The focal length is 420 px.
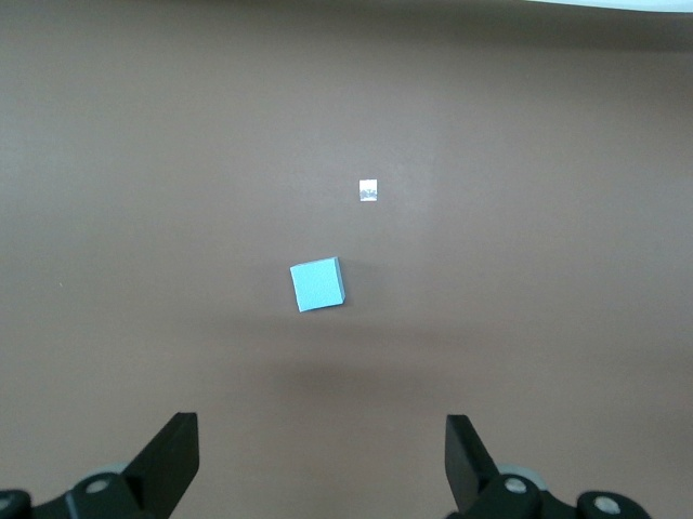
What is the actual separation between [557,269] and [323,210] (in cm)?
34.2

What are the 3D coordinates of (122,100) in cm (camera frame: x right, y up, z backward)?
(-32.1, 23.3, -58.9)

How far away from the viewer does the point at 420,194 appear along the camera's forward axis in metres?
0.589

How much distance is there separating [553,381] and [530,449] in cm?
10.9

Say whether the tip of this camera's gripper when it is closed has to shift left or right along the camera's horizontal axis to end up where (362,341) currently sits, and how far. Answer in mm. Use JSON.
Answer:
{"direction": "right", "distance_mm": 28}

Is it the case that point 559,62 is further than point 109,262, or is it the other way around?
point 109,262

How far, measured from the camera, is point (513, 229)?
58.9cm

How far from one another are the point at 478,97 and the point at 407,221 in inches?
7.63

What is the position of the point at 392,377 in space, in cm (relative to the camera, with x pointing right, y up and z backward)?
(6.2, -16.6, -61.4)

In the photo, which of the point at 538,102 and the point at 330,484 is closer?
the point at 538,102

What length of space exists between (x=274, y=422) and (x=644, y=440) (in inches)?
21.48

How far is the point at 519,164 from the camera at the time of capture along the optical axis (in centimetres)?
58.1

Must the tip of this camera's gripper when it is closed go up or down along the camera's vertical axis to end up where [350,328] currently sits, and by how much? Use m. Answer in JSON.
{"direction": "down", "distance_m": 0.031}

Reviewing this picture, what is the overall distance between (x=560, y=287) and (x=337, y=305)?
319 mm

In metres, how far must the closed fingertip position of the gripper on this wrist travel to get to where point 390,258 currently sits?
0.445

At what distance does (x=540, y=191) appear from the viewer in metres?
0.583

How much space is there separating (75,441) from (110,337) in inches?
6.91

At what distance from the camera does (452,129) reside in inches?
22.80

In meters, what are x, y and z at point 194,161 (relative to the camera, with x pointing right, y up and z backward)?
(-0.221, 0.146, -0.594)

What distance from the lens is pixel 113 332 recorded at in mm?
620

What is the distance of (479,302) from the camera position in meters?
0.600

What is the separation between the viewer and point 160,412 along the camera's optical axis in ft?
2.063

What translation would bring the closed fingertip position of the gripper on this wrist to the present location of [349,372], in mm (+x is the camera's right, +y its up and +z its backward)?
(9, -97, -451)

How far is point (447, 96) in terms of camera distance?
1.887 feet

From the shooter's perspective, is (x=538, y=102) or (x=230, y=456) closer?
(x=538, y=102)
